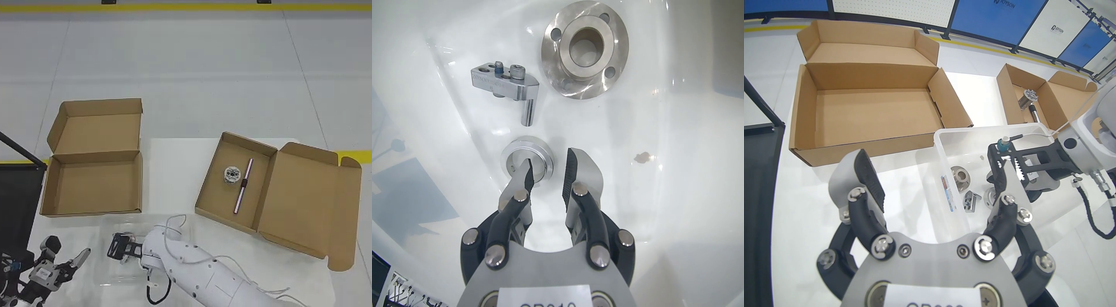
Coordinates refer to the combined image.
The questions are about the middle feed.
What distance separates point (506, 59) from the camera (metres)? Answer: approx. 0.109 metres
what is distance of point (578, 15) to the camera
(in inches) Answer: approx. 3.5 inches
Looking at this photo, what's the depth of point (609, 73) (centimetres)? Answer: approx. 10.5 centimetres
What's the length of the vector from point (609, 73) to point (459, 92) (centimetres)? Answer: approx. 13.0 centimetres
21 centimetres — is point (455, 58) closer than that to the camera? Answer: yep
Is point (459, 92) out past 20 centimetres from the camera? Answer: nope
